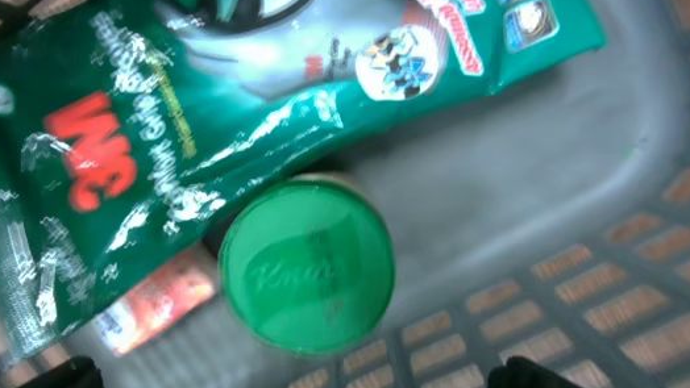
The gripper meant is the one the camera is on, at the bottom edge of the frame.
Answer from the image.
The remaining forward travel before the fingers are even with the round green lid is 3in.
